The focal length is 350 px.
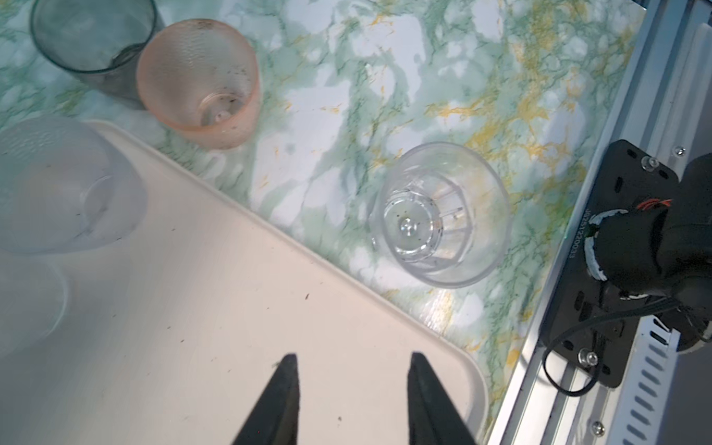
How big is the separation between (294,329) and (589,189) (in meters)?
0.288

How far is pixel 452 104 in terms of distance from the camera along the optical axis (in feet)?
1.045

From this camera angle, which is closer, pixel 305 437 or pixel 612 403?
pixel 305 437

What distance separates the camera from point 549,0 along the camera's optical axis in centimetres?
34.6

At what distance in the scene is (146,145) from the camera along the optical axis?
263 mm

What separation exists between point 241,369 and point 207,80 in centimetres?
20.9

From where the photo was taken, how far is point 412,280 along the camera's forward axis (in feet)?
0.977

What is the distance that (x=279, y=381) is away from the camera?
0.086 metres

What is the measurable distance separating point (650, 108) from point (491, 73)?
0.171 metres

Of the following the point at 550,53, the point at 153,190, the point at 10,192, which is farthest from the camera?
the point at 550,53

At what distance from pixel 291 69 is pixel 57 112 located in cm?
19.2

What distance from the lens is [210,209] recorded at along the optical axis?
276 millimetres

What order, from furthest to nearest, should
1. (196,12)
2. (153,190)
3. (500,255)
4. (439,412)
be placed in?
(196,12) → (153,190) → (500,255) → (439,412)

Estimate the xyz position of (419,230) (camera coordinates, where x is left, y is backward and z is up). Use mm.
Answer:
(-54, -298, -4)

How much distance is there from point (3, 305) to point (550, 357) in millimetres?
367

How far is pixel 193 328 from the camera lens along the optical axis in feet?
0.881

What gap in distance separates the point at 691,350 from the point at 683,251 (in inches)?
6.98

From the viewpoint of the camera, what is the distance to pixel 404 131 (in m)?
0.310

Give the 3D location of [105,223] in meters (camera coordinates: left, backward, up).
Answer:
(0.143, -0.200, 0.000)

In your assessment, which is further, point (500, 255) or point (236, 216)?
point (236, 216)

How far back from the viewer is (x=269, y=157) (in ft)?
0.952

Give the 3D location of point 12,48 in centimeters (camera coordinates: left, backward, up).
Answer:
(28.3, -26.8, 13.4)
